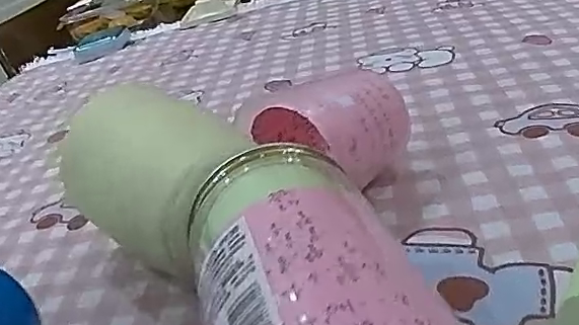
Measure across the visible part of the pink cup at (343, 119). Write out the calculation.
Actual size ≈ 6.8 cm
Endpoints: (280, 90), (405, 147)
Apparent size = √((405 − 280)² + (147 − 90)²) = 137 px
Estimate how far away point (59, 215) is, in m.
0.367
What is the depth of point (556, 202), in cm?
28.1
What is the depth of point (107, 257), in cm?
31.3
